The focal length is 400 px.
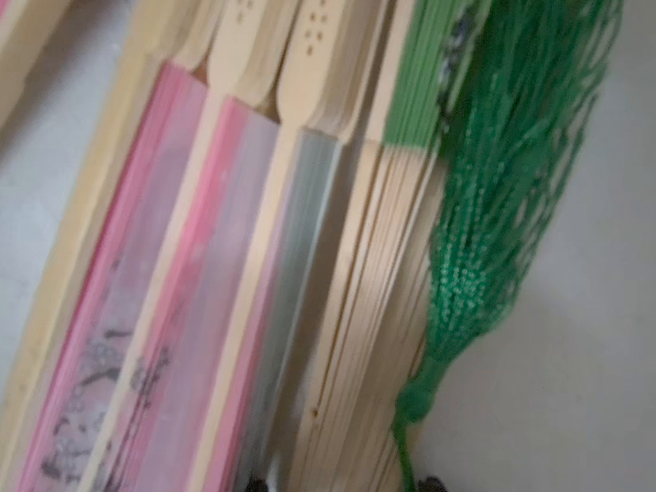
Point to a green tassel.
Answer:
(499, 197)

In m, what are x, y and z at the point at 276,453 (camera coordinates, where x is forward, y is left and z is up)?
(0.093, 0.012, -0.047)

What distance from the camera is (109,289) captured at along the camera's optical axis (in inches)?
3.49

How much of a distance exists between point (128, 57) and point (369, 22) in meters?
0.049

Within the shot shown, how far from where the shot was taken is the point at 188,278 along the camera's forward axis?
0.083 metres

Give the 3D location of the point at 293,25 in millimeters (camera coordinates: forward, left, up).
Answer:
(78, 6, 39)

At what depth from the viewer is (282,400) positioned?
93 millimetres

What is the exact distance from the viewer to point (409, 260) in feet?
0.267

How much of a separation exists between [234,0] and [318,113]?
0.027m

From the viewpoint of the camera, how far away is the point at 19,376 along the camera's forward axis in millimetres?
89

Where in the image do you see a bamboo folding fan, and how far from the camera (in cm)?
(346, 411), 8.4 cm

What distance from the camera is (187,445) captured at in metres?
0.084

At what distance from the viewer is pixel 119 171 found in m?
0.086

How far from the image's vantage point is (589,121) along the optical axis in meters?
0.093

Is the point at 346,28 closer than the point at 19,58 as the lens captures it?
Yes

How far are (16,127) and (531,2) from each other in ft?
0.405

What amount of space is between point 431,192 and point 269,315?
0.041 m
